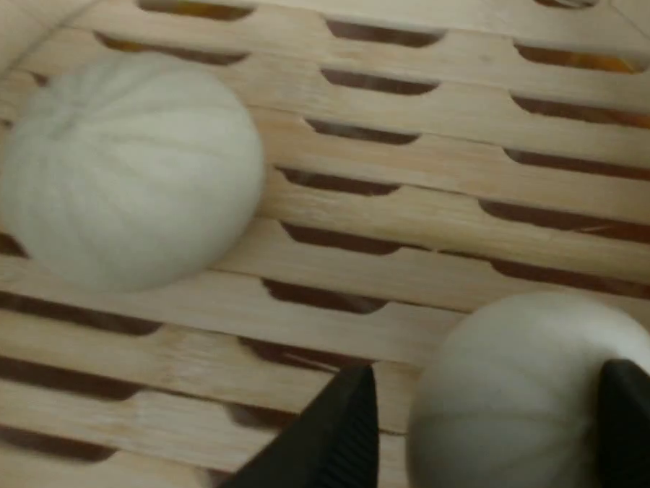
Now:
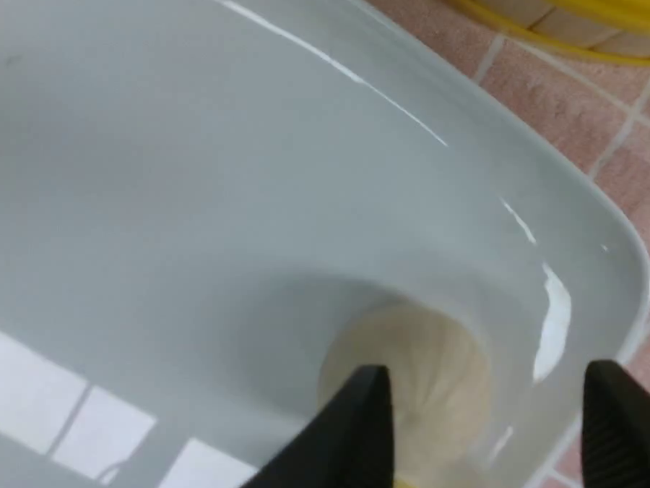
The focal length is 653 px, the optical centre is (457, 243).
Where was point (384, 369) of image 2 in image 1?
on the gripper
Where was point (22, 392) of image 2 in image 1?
out of view
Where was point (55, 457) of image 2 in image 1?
out of view
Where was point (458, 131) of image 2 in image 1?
out of view
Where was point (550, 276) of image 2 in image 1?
out of view
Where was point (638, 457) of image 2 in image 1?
on the gripper
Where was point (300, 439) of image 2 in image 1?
on the gripper
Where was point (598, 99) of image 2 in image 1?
out of view
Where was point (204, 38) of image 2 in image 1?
out of view
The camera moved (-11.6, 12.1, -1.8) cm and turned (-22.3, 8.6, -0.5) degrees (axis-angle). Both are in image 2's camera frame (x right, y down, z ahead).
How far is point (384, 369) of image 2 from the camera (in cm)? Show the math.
Match in image 1: it moves with the camera, so can't triangulate
Estimated depth ≈ 11.4 cm
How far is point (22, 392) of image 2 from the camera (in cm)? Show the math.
Match in image 1: out of view, so can't triangulate
Estimated depth ≈ 20.5 cm
